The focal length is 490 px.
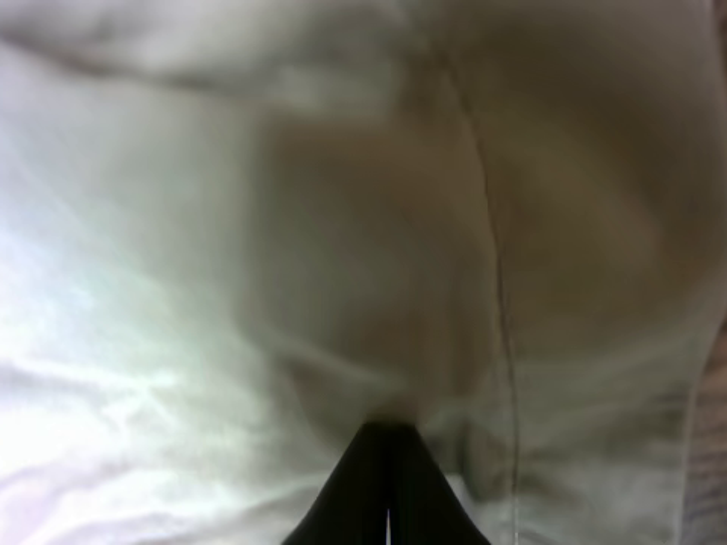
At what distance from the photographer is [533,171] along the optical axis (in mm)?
78

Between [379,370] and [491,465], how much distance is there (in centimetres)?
3.0

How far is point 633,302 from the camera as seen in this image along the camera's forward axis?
81 millimetres

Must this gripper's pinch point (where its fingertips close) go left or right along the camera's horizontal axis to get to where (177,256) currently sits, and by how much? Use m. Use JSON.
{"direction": "left", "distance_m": 0.042}

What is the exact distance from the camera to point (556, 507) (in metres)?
0.097

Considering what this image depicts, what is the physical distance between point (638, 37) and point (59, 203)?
0.363 feet

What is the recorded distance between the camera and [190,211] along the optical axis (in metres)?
0.097

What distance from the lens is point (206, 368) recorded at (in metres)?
0.108

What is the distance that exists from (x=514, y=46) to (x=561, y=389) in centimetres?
6.0

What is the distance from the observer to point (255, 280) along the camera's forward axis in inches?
3.82

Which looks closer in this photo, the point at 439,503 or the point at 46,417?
the point at 439,503

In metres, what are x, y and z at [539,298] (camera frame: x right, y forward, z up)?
(0.031, 0.085, -0.005)

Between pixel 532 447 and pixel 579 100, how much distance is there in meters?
0.064

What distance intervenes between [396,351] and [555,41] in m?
0.059

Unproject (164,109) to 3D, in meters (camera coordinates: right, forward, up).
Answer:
(-0.037, 0.092, 0.030)

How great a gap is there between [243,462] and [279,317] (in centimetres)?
4.1

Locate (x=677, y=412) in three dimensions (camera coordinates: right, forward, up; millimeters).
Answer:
(58, 87, -26)

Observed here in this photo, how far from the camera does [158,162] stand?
0.096m

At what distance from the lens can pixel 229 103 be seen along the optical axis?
0.290 feet

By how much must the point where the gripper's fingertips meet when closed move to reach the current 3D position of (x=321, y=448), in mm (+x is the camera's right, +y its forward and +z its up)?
(-13, 12, -4)

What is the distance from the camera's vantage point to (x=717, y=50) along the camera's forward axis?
0.067 metres

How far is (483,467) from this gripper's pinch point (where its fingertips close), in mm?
21

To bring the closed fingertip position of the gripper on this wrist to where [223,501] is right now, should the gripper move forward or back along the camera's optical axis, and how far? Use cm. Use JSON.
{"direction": "forward", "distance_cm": 2.8}

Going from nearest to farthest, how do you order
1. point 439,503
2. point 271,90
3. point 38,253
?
point 439,503
point 271,90
point 38,253

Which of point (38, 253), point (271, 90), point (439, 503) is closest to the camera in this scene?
point (439, 503)

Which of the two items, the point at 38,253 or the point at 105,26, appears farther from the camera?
the point at 38,253
